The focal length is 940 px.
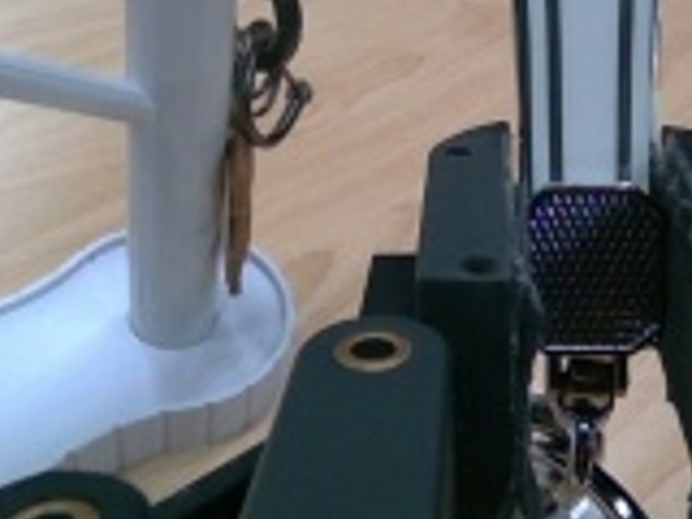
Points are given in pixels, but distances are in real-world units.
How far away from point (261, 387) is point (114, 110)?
0.08 metres

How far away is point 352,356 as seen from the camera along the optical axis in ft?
0.25

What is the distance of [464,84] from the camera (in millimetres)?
345

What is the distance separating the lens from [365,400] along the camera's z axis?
71 millimetres

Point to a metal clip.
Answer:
(594, 508)

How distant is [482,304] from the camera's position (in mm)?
81

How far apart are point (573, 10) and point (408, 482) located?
55 mm

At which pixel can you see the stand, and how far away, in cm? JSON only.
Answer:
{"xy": [179, 2], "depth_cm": 16.6}

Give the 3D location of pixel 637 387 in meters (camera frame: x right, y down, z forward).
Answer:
(0.082, 0.036, 0.255)

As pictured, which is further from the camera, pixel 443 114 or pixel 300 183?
pixel 443 114

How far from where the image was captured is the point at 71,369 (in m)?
0.22

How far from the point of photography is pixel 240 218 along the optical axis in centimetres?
20.9

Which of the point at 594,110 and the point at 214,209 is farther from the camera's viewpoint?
the point at 214,209

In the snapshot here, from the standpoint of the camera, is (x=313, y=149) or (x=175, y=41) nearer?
(x=175, y=41)

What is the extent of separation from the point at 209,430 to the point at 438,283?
0.503ft

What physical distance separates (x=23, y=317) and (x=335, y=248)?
8.6cm

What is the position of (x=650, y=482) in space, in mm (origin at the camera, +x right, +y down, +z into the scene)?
(78, 57, 235)

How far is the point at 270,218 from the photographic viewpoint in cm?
28.2

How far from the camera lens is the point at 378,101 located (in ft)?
1.08
